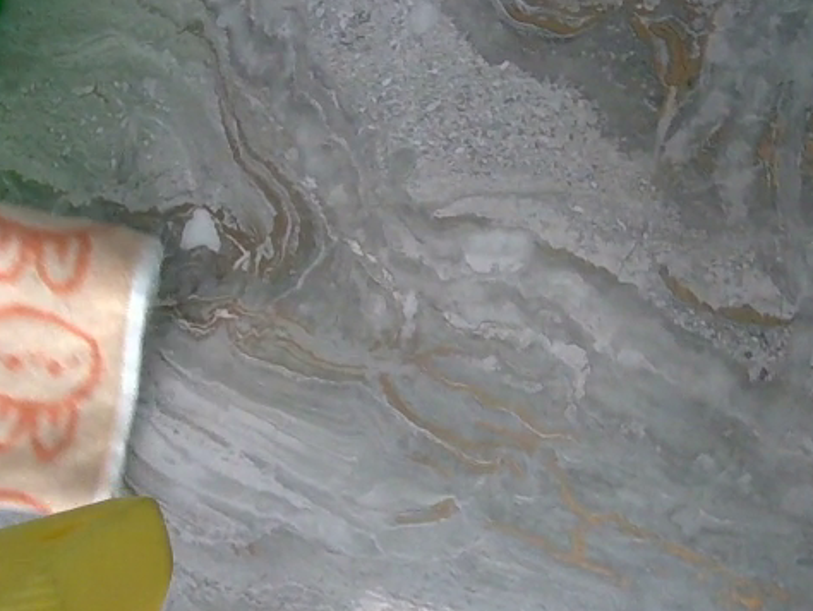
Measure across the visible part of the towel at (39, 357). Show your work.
Real size ≈ 12.3 cm
Edges: (28, 510), (51, 217)
Size in pixels = sqrt((51 - 28)^2 + (510 - 217)^2) = 294 px
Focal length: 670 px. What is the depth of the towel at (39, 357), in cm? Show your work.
Depth = focal length * real size / size in pixels = 670 * 12.3 / 294 = 28.0 cm
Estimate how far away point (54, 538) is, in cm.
7.8
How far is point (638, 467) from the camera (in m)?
0.203
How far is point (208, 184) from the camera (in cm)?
27.9
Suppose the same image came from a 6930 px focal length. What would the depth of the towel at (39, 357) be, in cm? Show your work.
Depth = focal length * real size / size in pixels = 6930 * 12.3 / 294 = 289.9 cm
